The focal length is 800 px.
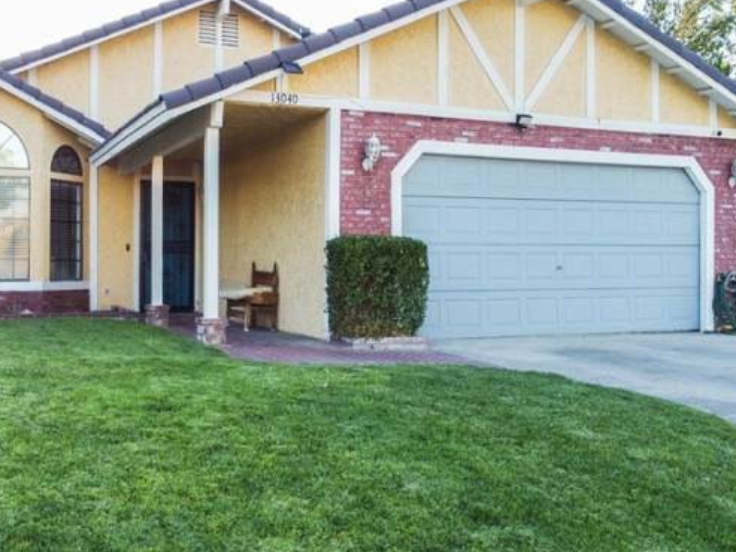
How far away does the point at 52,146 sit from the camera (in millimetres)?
13326

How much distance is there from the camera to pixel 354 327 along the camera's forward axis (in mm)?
9884

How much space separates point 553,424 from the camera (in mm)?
5711

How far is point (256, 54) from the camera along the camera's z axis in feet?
54.7

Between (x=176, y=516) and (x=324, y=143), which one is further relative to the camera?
(x=324, y=143)

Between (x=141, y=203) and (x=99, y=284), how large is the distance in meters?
1.69

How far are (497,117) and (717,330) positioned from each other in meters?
5.02

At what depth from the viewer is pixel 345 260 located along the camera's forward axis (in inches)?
389

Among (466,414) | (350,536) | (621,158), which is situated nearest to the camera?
(350,536)

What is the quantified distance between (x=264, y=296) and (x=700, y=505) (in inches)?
321

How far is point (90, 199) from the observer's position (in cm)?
1397

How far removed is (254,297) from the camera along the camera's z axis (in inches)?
470

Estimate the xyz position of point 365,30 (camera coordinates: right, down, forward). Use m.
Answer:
(-0.04, -3.13, 10.19)

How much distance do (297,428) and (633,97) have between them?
9341 millimetres

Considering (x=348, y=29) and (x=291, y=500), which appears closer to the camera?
(x=291, y=500)

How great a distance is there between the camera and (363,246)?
9.82 metres

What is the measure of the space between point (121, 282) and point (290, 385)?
29.3 feet

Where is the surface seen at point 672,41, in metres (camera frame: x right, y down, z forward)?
(4.45, -3.46, 12.13)

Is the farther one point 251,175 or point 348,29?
point 251,175

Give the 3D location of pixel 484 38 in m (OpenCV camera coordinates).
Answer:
(1.62, -3.34, 11.36)

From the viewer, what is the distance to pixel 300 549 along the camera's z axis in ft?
11.6

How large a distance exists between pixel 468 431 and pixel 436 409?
0.55 meters

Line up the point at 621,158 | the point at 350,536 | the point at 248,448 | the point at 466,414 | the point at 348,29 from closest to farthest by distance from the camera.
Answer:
the point at 350,536, the point at 248,448, the point at 466,414, the point at 348,29, the point at 621,158
